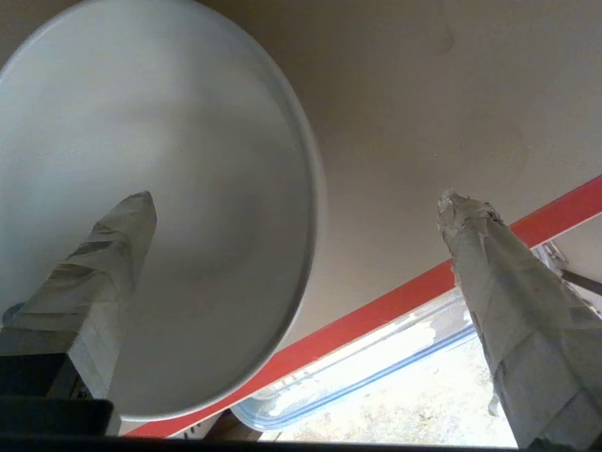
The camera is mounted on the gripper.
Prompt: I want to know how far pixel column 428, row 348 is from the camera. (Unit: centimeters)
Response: 34.0 centimeters.

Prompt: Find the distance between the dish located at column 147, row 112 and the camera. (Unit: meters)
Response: 0.134 meters.

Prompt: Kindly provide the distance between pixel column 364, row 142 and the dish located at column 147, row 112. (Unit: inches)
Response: 3.0 inches.

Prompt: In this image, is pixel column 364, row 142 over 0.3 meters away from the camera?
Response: No.

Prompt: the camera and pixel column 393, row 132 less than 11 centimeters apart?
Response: No.

